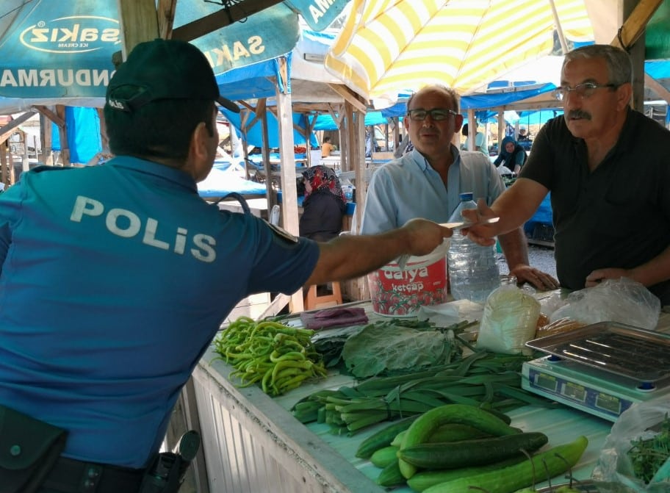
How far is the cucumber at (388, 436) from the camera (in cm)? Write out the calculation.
Edge pixels: (355, 455), (417, 417)
Real span ≈ 20.8 cm
Apparent span = √((417 - 355)² + (455 - 417)²) = 73 px
Focal length ≈ 570 px
Depth = focal length · real span / apparent span = 570 · 20.8 / 73 = 162.4 cm
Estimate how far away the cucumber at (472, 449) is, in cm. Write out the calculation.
Edge pixels: (400, 458), (547, 441)
Real span ≈ 36.9 cm
Apparent span = √((547 - 400)² + (458 - 441)²) = 148 px
Depth = focal length · real span / apparent span = 570 · 36.9 / 148 = 142.1 cm
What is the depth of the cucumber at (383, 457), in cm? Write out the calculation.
Edge pixels: (371, 462), (398, 447)
Real span ≈ 8.4 cm
Apparent span = √((398 - 371)² + (462 - 447)²) = 31 px
Depth = focal length · real span / apparent span = 570 · 8.4 / 31 = 154.5 cm
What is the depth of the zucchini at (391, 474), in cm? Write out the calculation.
Edge pixels: (378, 482), (400, 472)
Real span ≈ 6.4 cm
Apparent span = √((400 - 378)² + (482 - 472)²) = 24 px
Depth = focal length · real span / apparent span = 570 · 6.4 / 24 = 152.0 cm
